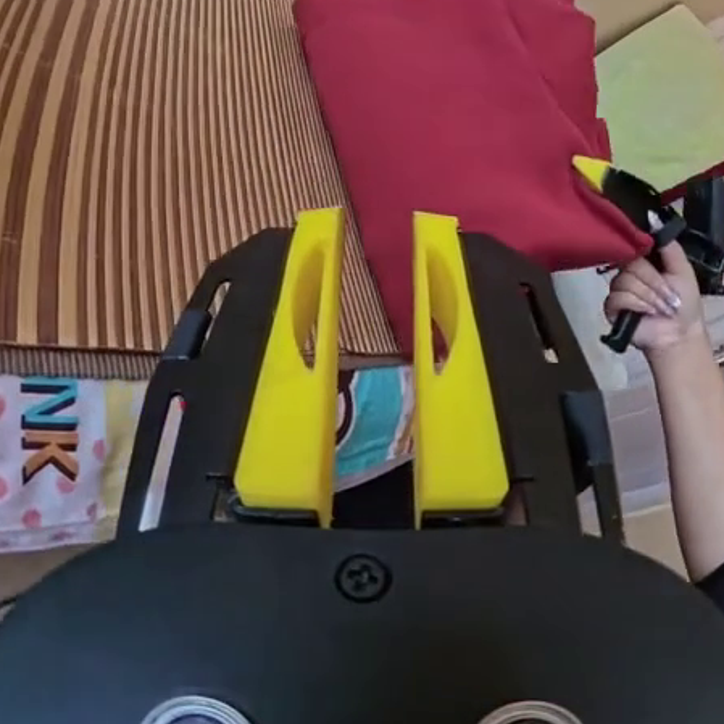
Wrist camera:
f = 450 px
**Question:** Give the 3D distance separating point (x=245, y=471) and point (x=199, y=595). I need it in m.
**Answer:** 0.022 metres

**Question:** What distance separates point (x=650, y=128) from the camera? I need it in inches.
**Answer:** 84.5 inches

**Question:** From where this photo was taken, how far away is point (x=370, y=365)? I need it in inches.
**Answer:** 14.3 inches

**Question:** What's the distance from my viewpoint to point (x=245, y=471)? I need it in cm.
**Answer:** 7.3 centimetres

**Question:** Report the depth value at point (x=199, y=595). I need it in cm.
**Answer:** 5.5 centimetres

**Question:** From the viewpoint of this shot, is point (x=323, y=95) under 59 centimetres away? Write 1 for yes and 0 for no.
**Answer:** 1

